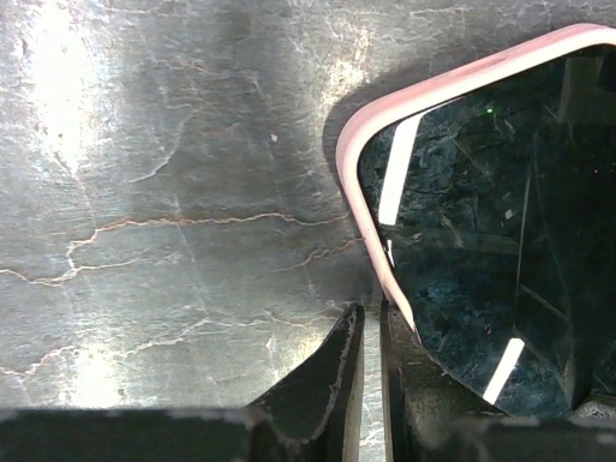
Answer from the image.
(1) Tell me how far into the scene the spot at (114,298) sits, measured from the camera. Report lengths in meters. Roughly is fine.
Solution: About 0.13m from the camera.
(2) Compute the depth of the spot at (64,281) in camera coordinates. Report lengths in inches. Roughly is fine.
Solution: Maybe 5in.
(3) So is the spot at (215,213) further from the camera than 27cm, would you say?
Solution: No.
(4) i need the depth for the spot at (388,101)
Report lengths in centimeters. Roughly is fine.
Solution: Estimated at 12cm.
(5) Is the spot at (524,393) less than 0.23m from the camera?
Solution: Yes.
